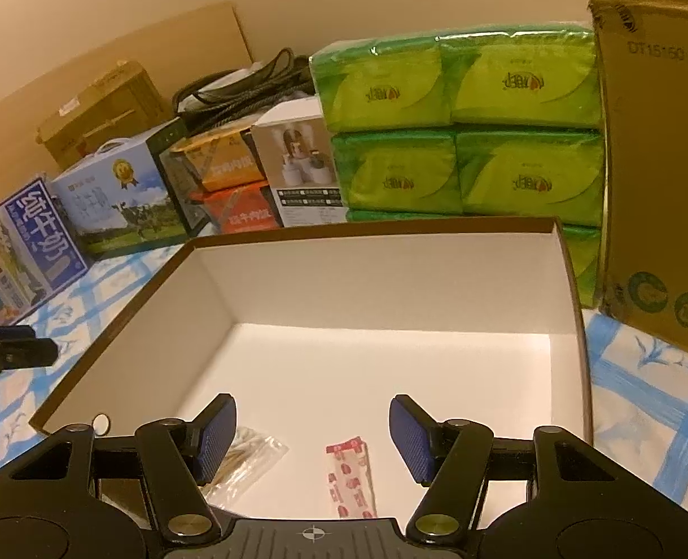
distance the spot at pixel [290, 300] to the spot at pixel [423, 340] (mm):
137
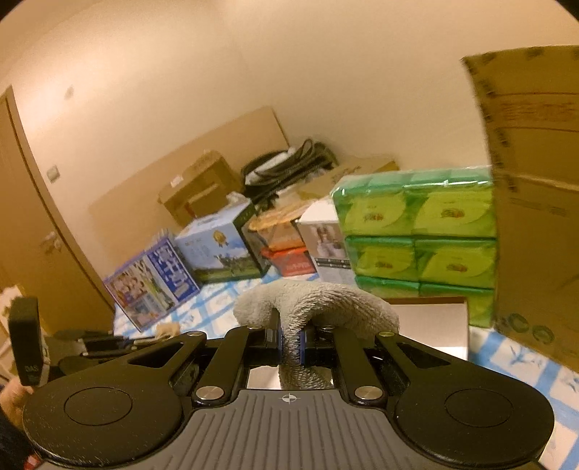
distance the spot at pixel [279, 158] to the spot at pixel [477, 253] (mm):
1268
